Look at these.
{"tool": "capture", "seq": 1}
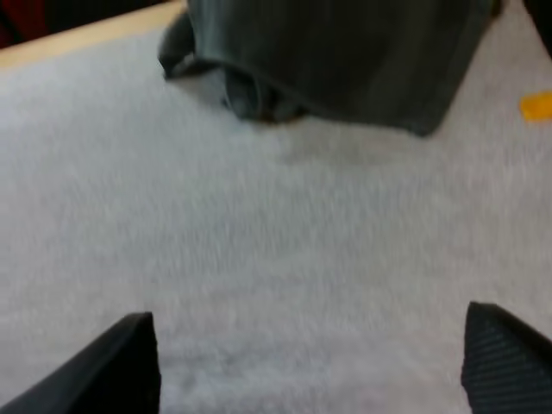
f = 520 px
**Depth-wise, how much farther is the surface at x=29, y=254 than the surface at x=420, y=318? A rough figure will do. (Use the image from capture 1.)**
Around 0.11m, I think.

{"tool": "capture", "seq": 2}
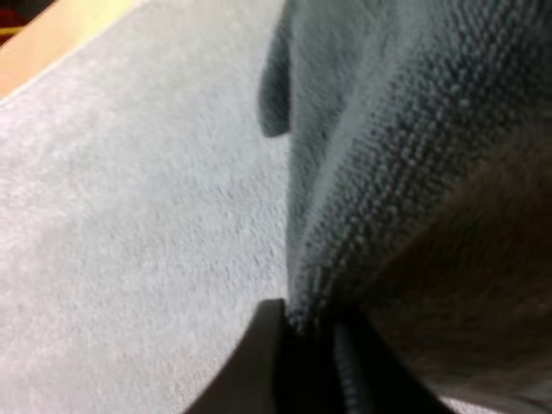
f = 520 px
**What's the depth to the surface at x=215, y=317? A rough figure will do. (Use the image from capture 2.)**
I'd say 0.31m.

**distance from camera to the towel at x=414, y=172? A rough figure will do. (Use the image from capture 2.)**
0.11m.

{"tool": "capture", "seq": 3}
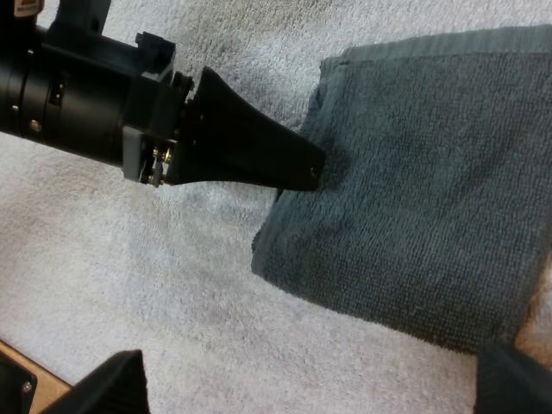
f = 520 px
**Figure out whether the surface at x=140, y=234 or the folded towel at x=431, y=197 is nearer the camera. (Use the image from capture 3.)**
The folded towel at x=431, y=197, I think.

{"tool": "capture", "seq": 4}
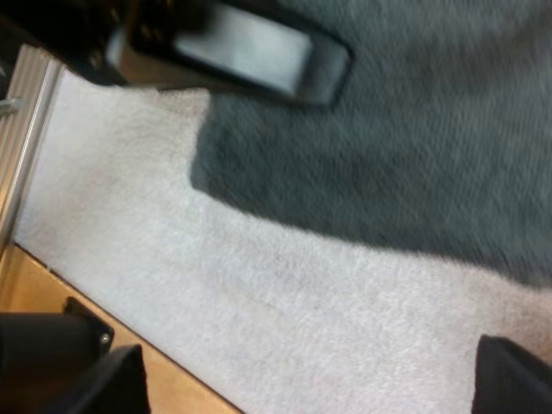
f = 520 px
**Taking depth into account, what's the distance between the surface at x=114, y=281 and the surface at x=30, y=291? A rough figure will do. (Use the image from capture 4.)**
Around 0.17m, point to point.

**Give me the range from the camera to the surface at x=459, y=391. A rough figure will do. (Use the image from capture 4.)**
Estimated at 0.28m.

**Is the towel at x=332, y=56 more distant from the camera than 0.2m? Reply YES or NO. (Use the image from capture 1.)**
YES

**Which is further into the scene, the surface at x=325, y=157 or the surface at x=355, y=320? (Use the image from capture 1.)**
Probably the surface at x=325, y=157.

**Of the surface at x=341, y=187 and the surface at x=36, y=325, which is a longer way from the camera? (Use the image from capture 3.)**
The surface at x=36, y=325 is more distant.

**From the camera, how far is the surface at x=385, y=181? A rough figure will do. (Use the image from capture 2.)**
Approximately 0.11m.

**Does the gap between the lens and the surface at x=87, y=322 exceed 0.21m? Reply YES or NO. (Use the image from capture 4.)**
YES

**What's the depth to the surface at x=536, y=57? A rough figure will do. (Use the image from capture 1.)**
Looks like 0.40m.

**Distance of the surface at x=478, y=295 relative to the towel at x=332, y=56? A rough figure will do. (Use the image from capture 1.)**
Roughly 0.21m in a straight line.

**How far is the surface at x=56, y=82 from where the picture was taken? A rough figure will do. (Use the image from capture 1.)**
Roughly 0.54m.

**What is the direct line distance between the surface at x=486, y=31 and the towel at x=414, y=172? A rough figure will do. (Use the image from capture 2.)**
roughly 0.04m

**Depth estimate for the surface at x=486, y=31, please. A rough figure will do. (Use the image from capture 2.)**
It's about 0.12m away.

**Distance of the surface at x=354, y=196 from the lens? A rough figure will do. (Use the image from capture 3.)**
Its depth is about 0.30m.

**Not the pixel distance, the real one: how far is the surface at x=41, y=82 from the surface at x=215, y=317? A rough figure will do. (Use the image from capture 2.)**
roughly 0.28m

